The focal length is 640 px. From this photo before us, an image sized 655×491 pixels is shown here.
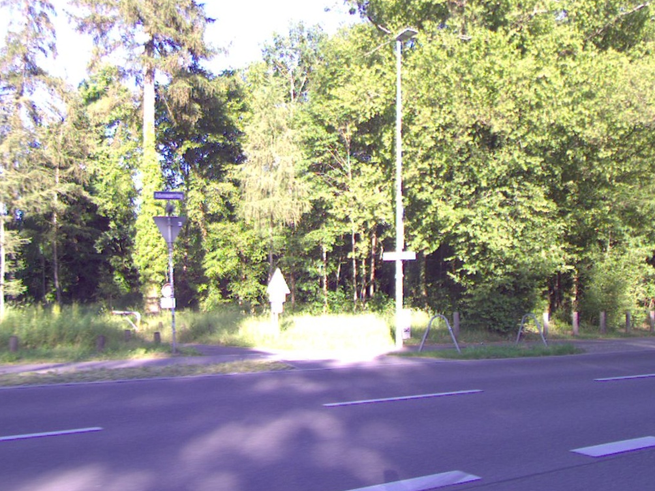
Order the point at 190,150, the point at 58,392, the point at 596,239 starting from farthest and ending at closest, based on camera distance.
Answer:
the point at 190,150 → the point at 596,239 → the point at 58,392

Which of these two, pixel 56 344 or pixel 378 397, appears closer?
pixel 378 397

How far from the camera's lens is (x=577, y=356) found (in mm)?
15728

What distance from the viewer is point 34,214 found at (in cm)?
4635

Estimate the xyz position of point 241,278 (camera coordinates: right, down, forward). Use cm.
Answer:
(-583, 209, 4297)

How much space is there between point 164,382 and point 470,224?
1337 cm

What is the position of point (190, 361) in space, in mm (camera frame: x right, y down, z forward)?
(-2661, 2155, 12130)

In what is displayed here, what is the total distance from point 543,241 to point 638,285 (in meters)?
10.2

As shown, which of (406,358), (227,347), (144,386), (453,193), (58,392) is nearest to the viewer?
(58,392)

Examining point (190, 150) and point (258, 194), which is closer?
point (258, 194)

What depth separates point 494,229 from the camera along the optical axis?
22196 mm

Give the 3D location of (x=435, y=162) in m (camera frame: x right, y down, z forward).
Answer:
(3.18, -2.41, 20.48)

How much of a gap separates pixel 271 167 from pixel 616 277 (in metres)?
15.2

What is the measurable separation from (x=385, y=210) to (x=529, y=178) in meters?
4.52

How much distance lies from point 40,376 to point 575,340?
53.3 feet

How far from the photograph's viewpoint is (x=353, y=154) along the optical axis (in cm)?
3233

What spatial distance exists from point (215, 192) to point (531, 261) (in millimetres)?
22096

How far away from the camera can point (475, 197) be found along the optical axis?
2125 centimetres

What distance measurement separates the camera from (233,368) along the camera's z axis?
11178 mm

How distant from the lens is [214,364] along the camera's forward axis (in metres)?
11.6

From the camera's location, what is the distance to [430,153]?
68.0ft

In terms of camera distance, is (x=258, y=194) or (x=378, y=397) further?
(x=258, y=194)

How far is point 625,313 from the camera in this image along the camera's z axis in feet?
87.6
